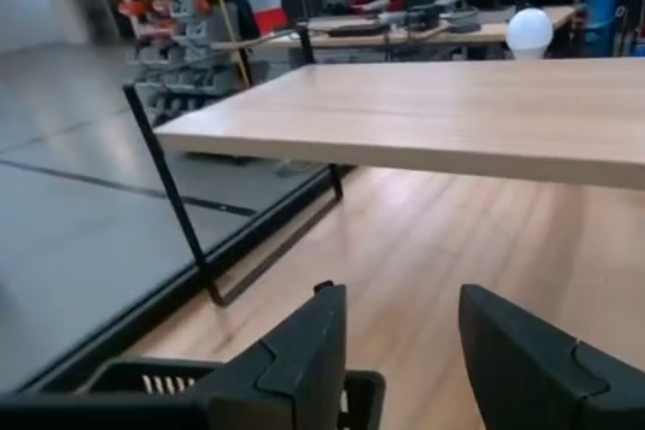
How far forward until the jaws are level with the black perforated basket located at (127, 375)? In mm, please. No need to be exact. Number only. 112
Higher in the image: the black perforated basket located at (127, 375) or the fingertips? the fingertips
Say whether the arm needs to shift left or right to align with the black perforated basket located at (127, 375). left
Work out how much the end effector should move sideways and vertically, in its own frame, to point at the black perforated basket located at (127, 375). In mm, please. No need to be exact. left by 141, down by 107
